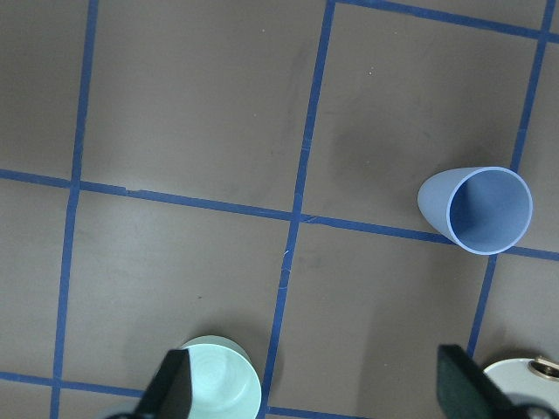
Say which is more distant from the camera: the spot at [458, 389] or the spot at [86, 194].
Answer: the spot at [86, 194]
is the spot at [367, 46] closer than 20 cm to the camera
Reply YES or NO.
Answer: NO
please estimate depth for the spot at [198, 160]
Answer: 44.3 cm
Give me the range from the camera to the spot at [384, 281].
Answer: 47.1 cm
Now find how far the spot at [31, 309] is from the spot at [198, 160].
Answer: 25.6 cm
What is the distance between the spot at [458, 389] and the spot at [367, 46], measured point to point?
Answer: 38.3 cm
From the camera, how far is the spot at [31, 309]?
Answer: 45.9 cm
